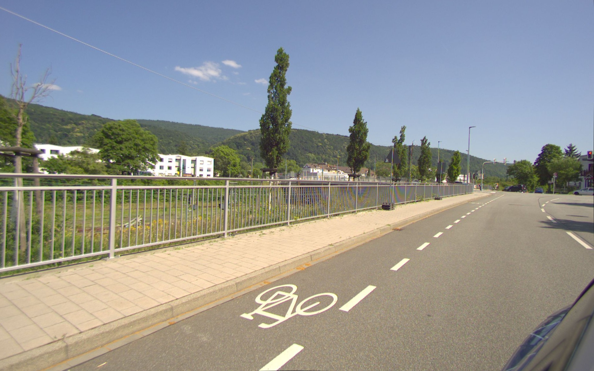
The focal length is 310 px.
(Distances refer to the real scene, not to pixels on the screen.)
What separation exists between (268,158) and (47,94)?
6411 mm

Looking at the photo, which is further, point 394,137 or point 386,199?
point 394,137

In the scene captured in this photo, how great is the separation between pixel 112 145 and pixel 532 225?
3338 inches

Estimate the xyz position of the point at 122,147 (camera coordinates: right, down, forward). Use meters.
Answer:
(-42.84, -8.39, 76.98)

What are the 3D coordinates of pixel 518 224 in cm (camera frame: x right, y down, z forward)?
(808, 148, 1103)

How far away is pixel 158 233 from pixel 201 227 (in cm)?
118

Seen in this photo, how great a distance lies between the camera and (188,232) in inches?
283

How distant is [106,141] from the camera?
251 feet

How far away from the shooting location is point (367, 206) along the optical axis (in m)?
14.0

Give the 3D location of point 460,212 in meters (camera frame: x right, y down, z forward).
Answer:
(8.35, 1.48, 15.30)

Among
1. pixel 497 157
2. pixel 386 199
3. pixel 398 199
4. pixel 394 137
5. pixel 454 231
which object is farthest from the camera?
pixel 497 157

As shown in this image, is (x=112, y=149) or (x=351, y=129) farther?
(x=112, y=149)

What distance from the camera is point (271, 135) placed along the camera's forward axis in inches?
428

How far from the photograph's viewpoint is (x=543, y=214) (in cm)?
1488

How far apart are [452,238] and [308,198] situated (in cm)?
423

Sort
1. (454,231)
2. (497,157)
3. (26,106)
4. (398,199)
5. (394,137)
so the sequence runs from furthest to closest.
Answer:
(497,157), (394,137), (398,199), (454,231), (26,106)

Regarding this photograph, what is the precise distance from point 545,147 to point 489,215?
8516 cm

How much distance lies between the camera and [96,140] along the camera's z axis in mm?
77054

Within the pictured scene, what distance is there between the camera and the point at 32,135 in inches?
2648

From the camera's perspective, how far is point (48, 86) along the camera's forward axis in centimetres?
582

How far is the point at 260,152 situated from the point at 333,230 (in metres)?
4.21

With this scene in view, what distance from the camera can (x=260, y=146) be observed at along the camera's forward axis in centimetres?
1120

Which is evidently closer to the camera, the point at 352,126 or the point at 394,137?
the point at 352,126
